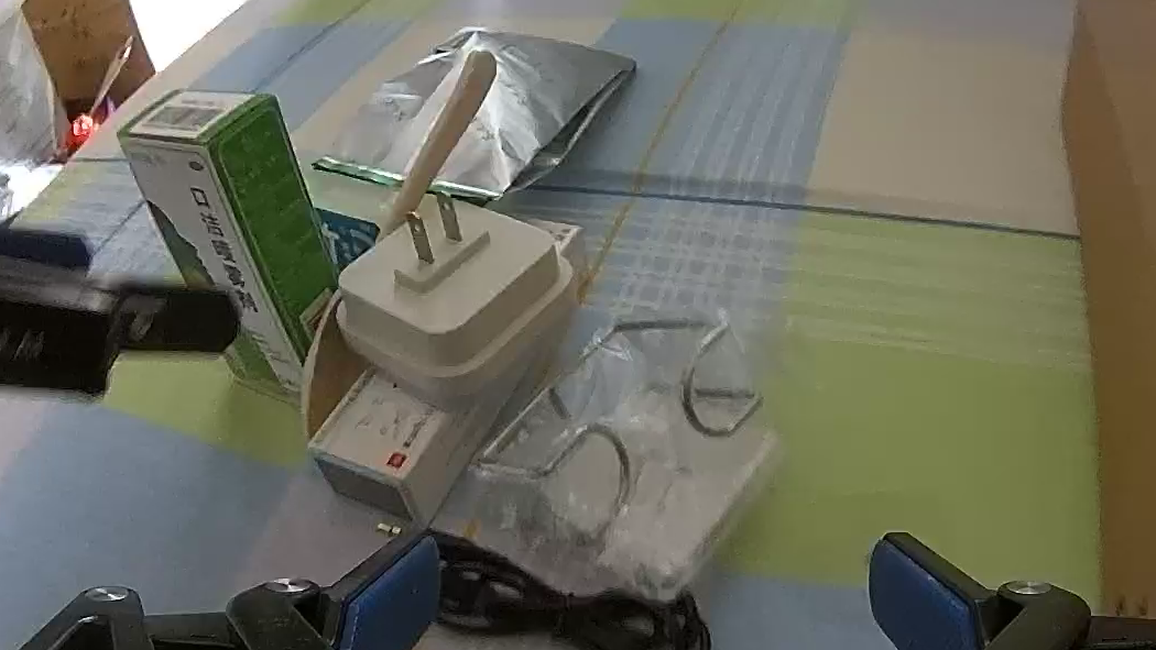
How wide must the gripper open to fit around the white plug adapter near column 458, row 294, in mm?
Somewhere near 64 millimetres.
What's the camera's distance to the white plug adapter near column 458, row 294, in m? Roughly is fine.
Estimated at 0.23 metres.
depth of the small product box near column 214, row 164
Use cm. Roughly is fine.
Its depth is about 20 centimetres.
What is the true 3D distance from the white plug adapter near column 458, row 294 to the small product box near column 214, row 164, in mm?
81 millimetres
